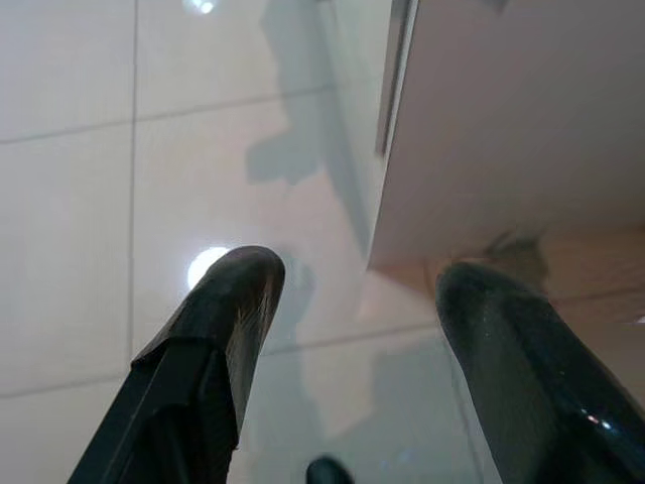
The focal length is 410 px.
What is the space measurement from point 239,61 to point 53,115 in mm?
438

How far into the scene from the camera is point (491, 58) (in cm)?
28.5

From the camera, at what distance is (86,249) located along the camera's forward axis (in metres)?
0.816

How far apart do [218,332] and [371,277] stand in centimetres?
71.6

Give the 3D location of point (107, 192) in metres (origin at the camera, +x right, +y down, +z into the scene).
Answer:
(-0.459, -0.111, 0.851)

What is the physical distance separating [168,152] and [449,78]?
2.365ft

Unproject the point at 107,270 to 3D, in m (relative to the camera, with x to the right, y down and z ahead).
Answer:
(-0.431, 0.051, 0.801)

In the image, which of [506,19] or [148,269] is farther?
[148,269]

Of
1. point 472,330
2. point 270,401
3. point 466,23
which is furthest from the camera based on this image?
point 270,401

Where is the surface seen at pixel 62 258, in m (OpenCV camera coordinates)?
(-0.529, 0.028, 0.814)

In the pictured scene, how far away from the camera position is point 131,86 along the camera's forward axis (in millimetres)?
927

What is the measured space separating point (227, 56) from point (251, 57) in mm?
58

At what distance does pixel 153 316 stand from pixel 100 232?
0.716 feet

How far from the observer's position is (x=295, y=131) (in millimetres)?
873

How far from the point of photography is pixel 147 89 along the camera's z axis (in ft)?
3.028

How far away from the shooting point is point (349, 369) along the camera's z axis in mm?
719

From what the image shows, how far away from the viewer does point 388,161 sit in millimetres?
404

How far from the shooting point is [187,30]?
3.168ft

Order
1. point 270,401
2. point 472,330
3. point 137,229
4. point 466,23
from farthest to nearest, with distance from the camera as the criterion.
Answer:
1. point 137,229
2. point 270,401
3. point 466,23
4. point 472,330

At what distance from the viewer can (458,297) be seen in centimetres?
9.1

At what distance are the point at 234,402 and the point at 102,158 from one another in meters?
0.953

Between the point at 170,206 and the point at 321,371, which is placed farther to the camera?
the point at 170,206

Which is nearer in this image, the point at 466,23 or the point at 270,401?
the point at 466,23
